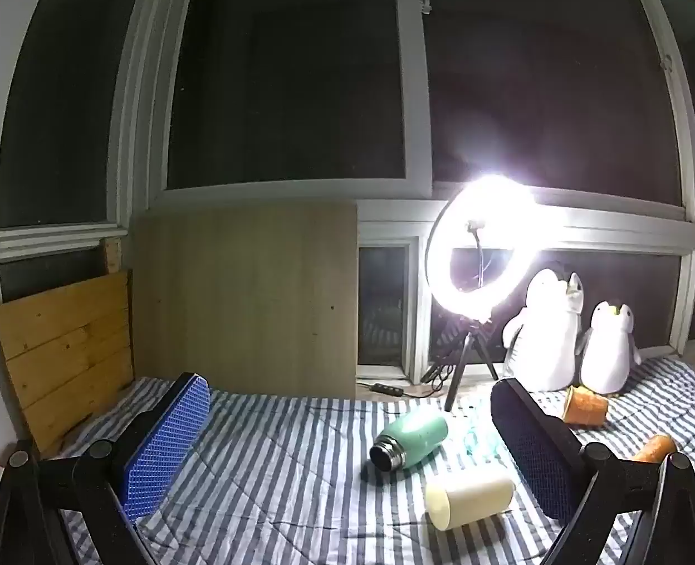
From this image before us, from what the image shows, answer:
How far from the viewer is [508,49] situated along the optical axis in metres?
0.66

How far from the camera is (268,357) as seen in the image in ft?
2.31

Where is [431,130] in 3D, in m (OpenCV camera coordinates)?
(0.193, -0.350, 0.720)

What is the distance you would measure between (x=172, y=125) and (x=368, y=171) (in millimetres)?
535

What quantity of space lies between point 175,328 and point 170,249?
0.610 feet

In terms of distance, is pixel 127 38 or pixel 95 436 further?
pixel 127 38

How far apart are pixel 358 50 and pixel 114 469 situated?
857mm

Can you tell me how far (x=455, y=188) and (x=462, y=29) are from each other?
17.19 inches

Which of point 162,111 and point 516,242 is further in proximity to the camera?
point 162,111

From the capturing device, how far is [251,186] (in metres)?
0.74

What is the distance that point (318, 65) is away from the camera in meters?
0.69

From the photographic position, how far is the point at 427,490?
1.231 ft

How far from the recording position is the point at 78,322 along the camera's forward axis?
1.835ft

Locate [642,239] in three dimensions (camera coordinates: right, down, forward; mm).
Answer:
(783, -110, 657)

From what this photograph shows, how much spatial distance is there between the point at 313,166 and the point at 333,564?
0.73 m

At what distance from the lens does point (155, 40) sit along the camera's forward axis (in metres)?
0.67

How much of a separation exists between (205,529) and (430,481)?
0.962 feet

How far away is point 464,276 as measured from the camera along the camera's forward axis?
28.27 inches

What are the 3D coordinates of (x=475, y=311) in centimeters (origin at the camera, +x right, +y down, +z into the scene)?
(25.3, 5.9, 64.8)

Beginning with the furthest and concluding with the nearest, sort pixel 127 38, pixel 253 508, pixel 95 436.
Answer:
pixel 127 38 > pixel 95 436 > pixel 253 508

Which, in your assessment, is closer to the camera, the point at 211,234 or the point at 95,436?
the point at 95,436

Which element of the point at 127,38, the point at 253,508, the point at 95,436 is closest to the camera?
the point at 253,508

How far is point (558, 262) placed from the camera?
2.236 ft
